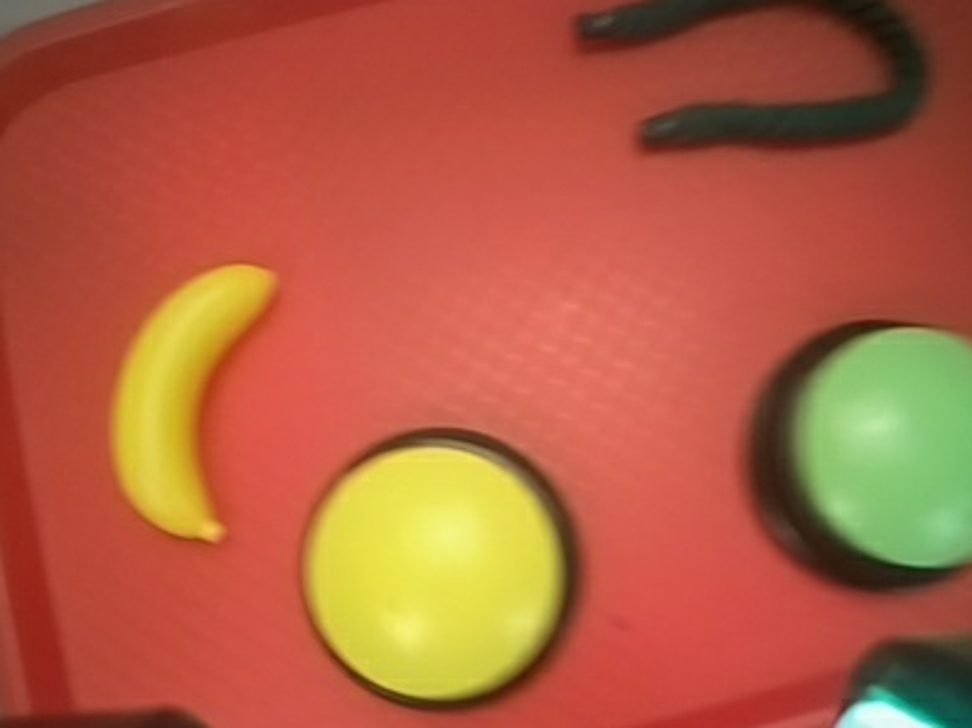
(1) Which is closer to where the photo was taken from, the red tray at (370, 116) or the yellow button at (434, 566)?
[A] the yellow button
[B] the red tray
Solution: A
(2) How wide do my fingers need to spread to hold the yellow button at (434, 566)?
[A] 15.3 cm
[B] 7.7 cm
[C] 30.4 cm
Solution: B
